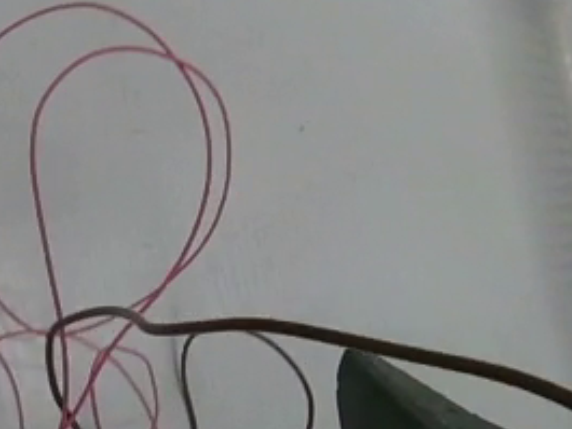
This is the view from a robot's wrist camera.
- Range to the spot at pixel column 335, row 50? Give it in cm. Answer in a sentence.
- The spot at pixel column 335, row 50 has a depth from the camera of 40.1 cm.
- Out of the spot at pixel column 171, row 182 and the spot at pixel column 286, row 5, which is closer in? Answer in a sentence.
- Of the two, the spot at pixel column 171, row 182 and the spot at pixel column 286, row 5, the one nearest the camera is the spot at pixel column 171, row 182.
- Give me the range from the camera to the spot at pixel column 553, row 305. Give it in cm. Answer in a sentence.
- Seen from the camera, the spot at pixel column 553, row 305 lies at a depth of 47.9 cm.
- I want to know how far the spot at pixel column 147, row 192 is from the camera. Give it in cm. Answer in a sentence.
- Seen from the camera, the spot at pixel column 147, row 192 lies at a depth of 31.6 cm.
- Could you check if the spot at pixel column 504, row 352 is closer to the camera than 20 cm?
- No.
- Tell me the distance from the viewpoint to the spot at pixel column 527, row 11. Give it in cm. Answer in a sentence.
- The distance from the camera to the spot at pixel column 527, row 11 is 51.6 cm.
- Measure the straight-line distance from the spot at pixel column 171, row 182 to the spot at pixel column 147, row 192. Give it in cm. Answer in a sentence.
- The vector from the spot at pixel column 171, row 182 to the spot at pixel column 147, row 192 has a length of 1.2 cm.
